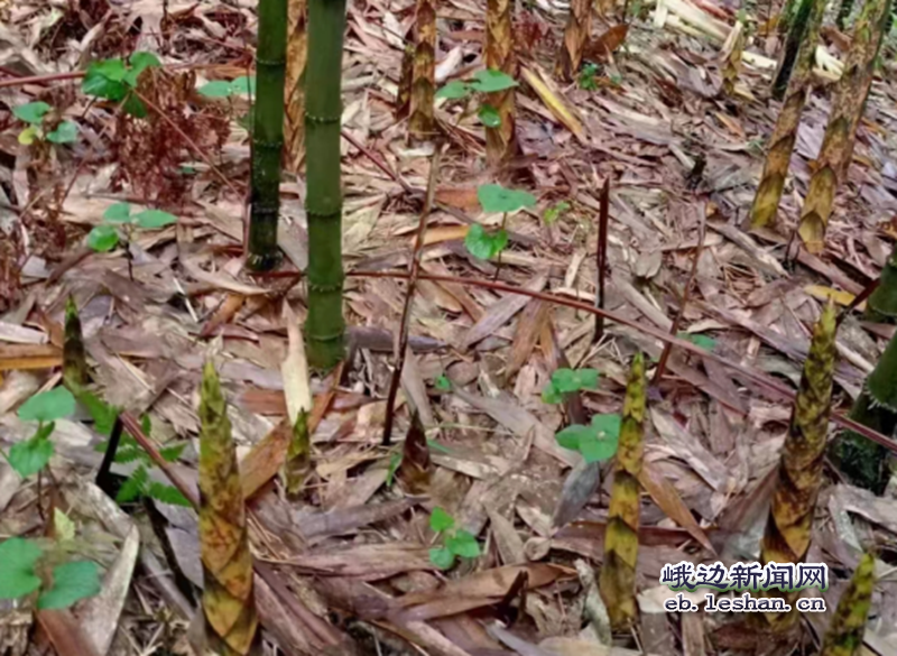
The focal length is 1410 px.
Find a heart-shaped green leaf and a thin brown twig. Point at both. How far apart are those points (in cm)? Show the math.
Heart-shaped green leaf: pixel (71, 584), depth: about 168.1 cm
Thin brown twig: pixel (409, 296), depth: about 209.6 cm
Offset across the image: about 52.9 cm
Depth offset = 209.6 - 168.1 = 41.5 cm
Straight-line distance = sqrt(offset across the image^2 + depth offset^2) = sqrt(52.9^2 + 41.5^2) = 67.2 cm
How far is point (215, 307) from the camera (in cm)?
240.4
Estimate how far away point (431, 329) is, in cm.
244.1
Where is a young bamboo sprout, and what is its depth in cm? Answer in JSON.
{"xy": [801, 467], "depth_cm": 174.4}
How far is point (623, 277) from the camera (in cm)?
263.9
